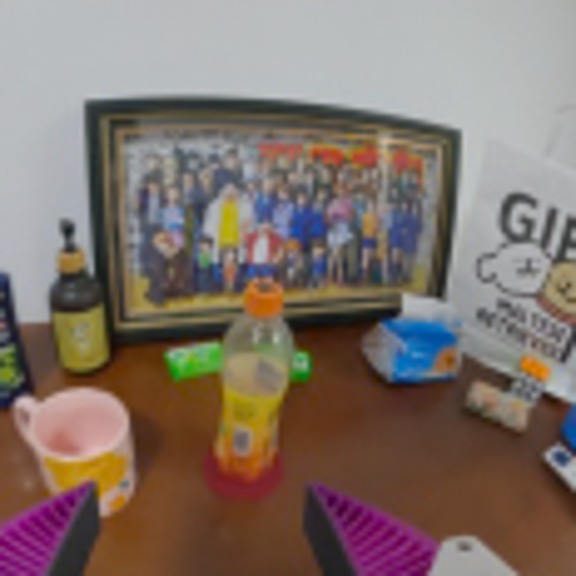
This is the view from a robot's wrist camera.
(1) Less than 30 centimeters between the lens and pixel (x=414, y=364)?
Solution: no
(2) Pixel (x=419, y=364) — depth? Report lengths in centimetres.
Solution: 60.8 centimeters from the camera.
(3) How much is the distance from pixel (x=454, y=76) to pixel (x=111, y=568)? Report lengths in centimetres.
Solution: That's roughly 93.2 centimeters.
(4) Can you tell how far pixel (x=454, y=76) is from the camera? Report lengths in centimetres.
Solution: Roughly 73.4 centimeters from the viewpoint.
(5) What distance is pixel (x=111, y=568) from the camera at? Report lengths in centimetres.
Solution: Approximately 30.3 centimeters.
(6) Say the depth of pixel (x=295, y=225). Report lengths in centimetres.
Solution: 66.5 centimeters or so.
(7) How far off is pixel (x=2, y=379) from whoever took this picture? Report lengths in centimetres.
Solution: I'd estimate 42.8 centimeters.
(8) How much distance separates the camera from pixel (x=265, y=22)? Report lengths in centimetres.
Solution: It's roughly 57.7 centimeters from the lens.
